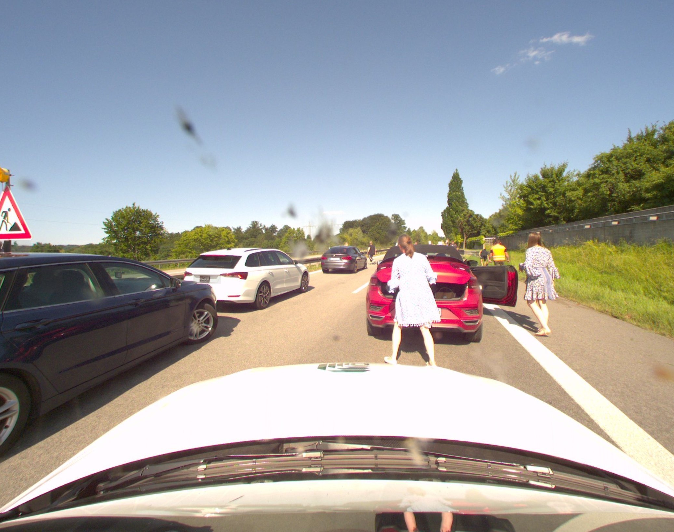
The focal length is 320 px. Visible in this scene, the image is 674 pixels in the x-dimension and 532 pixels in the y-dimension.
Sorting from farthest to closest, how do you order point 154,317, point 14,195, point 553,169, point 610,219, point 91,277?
point 553,169, point 610,219, point 14,195, point 154,317, point 91,277

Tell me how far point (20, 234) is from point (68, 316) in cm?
497

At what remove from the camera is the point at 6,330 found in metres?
2.41

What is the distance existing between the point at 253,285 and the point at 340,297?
9.46 feet

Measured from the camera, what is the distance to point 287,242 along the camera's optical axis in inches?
2939

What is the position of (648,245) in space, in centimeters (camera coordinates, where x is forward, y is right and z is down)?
(1243, 1234, -81)

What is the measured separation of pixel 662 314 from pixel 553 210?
21.5 m

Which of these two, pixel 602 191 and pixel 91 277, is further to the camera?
pixel 602 191

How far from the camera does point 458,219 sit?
49067mm

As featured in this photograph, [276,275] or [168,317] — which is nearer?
[168,317]

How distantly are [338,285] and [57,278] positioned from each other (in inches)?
356

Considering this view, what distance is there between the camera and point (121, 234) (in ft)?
109

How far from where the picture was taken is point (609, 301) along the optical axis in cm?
753

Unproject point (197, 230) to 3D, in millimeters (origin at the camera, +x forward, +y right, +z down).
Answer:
(43598, -19250, -4983)

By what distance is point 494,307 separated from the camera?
7.54 metres

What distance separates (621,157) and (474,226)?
34.8m

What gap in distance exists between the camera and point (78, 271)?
329 centimetres

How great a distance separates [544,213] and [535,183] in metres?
3.30

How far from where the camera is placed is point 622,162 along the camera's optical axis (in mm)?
15355

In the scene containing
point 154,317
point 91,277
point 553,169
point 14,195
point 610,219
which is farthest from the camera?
point 553,169

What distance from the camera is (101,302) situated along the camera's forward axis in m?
3.22

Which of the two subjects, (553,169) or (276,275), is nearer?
(276,275)

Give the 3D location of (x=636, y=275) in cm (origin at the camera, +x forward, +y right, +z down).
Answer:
(1067, 1011, 29)
